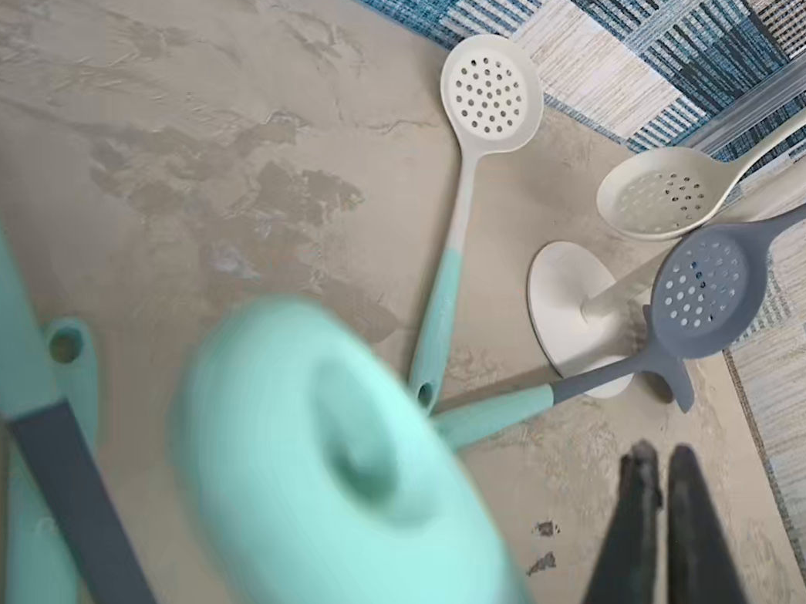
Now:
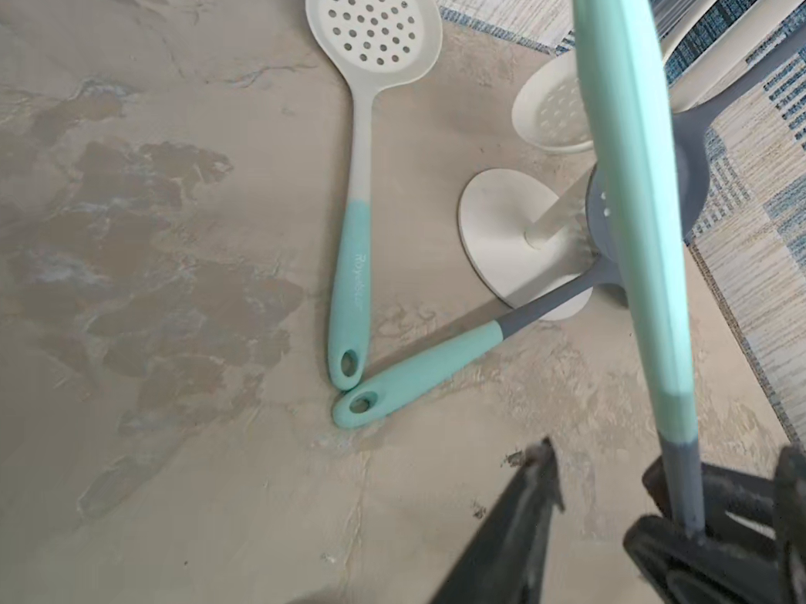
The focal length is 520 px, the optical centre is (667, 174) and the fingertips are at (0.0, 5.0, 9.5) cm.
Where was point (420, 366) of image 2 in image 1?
[479, 414]
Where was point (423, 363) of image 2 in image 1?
[482, 411]
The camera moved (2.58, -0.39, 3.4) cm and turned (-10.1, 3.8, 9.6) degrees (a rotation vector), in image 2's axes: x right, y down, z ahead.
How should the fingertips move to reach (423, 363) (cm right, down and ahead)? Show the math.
Match in image 1: (482, 411)
Lens distortion: small
Without the rotation = (482, 411) rotated by (10.1, -3.8, -9.6) degrees = (489, 340)
Parallax in x = 489 − 423 = 66 px
Pixels from centre = 489 − 667 = -178 px
Depth = (focal length × move right − pixels from centre × move ahead) ÷ parallax = (520 × 2.58 − (-178) × 3.4) ÷ 66 = (1341.6 − (-605.2)) ÷ 66 = 1946.8 ÷ 66 = 29.5 cm
Right of the camera ≈ -13.8 cm
Down from the camera ≈ 10.0 cm
Offset = (right, down, depth) − fingertips = (-13.8, 10.0, 29.5) − (0.0, 5.0, 9.5) = (-13.8, 5.0, 20.0) cm
Would closing now pinch that exact spot? no
